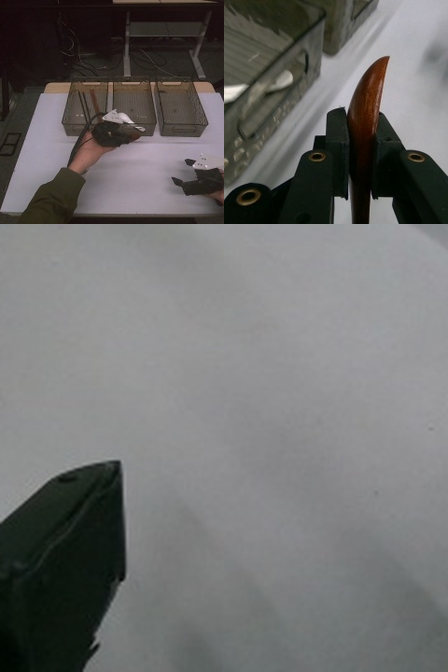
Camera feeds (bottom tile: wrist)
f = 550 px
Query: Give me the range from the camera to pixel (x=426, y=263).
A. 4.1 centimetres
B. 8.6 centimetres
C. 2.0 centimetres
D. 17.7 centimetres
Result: D.
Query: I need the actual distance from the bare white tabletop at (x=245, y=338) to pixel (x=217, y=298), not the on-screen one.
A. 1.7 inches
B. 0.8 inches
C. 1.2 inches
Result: B.
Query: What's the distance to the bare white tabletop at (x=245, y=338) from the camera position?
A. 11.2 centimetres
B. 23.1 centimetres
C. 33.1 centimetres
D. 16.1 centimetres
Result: D.
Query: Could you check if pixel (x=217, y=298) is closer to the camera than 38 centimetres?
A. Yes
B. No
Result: A.
